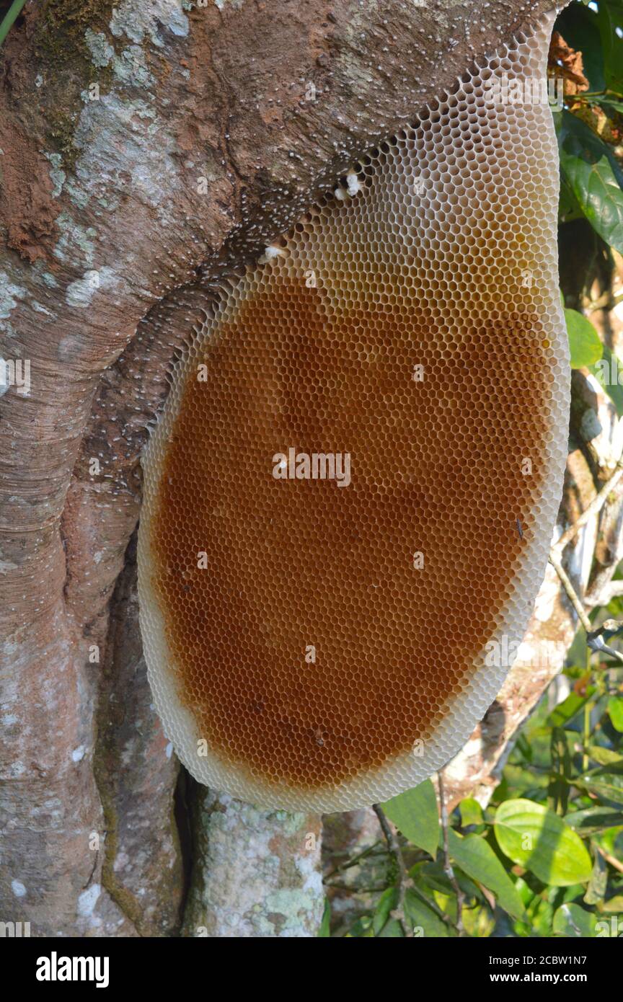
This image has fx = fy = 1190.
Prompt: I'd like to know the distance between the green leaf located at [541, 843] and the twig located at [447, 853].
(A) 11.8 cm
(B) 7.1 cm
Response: B

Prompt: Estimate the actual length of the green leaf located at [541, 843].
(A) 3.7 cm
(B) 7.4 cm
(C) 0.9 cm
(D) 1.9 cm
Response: B

